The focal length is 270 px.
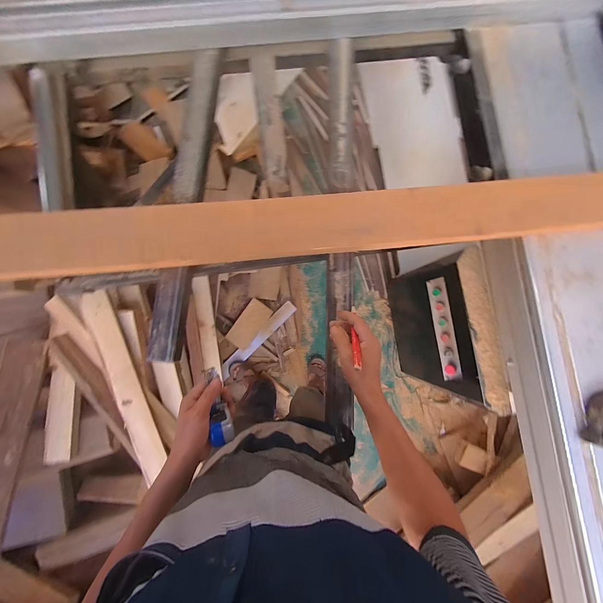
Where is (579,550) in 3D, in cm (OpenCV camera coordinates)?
(63.7, 57.0, 61.5)

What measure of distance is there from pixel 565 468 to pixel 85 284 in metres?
1.181

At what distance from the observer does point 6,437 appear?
895mm

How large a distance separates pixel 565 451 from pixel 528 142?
2.446 feet

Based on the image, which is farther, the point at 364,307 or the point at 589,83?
the point at 364,307

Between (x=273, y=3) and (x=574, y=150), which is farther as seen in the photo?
(x=574, y=150)

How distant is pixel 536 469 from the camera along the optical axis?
718 mm

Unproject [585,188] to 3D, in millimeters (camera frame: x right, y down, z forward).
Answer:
(637, -254, 602)

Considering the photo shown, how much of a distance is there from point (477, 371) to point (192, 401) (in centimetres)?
79.2

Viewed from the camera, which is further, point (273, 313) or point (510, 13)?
point (273, 313)

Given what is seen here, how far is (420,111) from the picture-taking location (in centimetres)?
101.1

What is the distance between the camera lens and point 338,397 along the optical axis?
1.922 feet

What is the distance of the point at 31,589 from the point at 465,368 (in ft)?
5.851

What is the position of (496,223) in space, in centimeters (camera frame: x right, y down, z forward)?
(42.3, -16.9, 58.3)

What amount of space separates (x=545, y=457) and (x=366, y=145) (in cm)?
150.4

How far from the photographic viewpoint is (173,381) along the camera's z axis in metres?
1.063

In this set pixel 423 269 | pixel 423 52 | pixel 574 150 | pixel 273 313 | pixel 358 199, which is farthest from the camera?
pixel 273 313

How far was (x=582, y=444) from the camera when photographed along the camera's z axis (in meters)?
0.607

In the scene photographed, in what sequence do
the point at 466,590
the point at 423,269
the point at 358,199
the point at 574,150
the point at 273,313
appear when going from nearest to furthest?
the point at 466,590 → the point at 358,199 → the point at 574,150 → the point at 423,269 → the point at 273,313

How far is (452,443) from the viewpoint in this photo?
1.384m

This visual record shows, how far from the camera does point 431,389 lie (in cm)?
139.3

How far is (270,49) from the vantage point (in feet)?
2.200

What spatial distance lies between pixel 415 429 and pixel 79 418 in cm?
154.0
